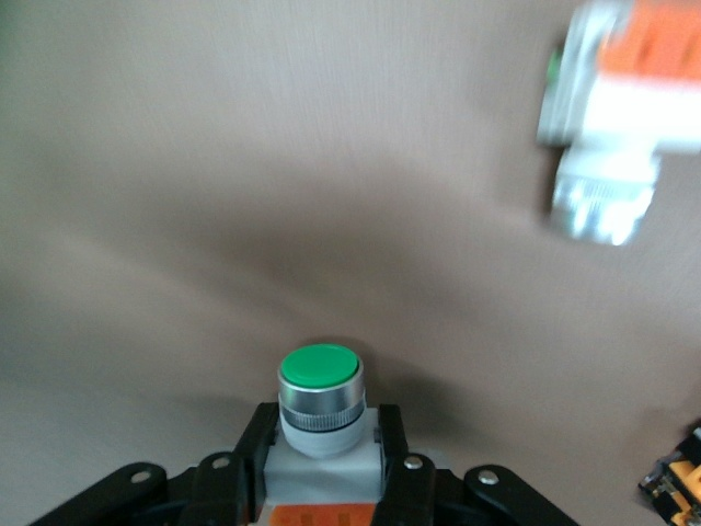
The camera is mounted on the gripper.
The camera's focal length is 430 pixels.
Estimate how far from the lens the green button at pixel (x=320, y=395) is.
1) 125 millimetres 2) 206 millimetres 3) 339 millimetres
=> 1
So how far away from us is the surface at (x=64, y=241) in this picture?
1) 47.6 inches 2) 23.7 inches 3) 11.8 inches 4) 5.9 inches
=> 4
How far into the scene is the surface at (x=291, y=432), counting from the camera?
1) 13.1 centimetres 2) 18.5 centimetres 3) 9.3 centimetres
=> 1
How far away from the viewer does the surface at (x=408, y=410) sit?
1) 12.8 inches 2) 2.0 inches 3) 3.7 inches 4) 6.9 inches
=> 4
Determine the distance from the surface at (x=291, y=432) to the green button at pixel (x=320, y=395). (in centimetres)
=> 1.7 centimetres
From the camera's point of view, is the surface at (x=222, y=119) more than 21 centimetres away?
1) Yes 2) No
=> 2
